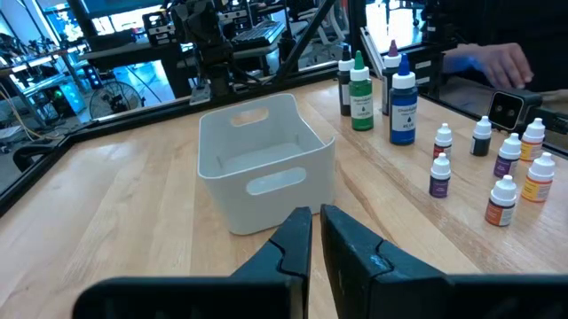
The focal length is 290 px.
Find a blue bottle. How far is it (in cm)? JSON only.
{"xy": [403, 102], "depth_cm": 37.6}
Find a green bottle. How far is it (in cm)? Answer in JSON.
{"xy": [359, 84], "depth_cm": 43.0}
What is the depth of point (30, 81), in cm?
343.1
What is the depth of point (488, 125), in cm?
33.4
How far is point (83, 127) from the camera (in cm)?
71.2
